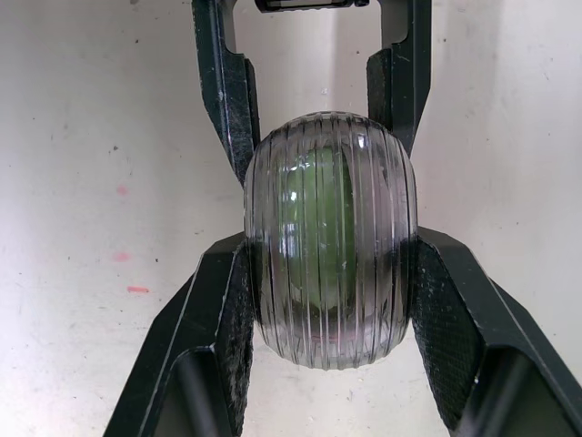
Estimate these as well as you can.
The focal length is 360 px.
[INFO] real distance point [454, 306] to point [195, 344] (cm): 4.7
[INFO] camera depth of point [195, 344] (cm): 6.1
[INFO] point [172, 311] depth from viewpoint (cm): 6.7
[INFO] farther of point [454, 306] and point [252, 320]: point [252, 320]
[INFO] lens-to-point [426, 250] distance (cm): 7.8
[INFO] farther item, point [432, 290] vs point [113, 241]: point [113, 241]
